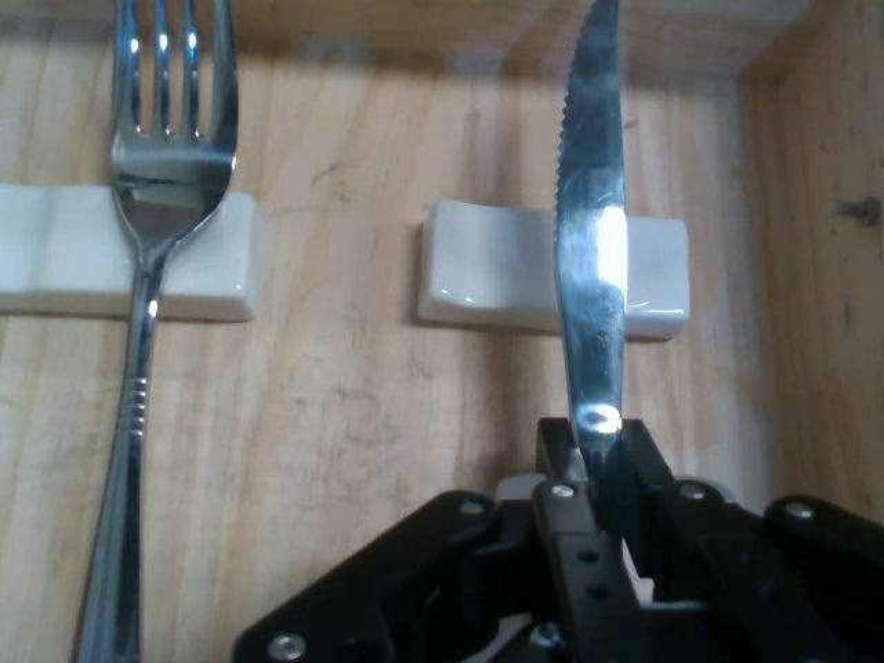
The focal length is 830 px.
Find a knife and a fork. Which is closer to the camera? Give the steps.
Knife: at (590, 263), depth ≈ 17.7 cm
Fork: at (151, 276), depth ≈ 21.8 cm
Depths: 17.7 < 21.8
Answer: knife
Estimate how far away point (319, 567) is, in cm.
21.6
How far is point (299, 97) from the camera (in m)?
0.261
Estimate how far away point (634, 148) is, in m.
0.265
